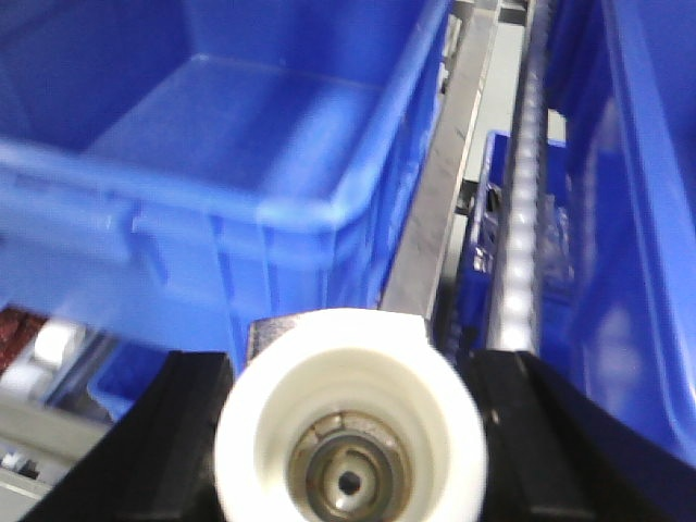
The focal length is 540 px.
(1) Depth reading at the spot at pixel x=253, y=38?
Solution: ~63.5 centimetres
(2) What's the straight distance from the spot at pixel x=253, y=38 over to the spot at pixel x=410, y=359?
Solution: ~61.0 centimetres
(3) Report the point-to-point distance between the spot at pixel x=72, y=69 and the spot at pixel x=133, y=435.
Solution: ~49.2 centimetres
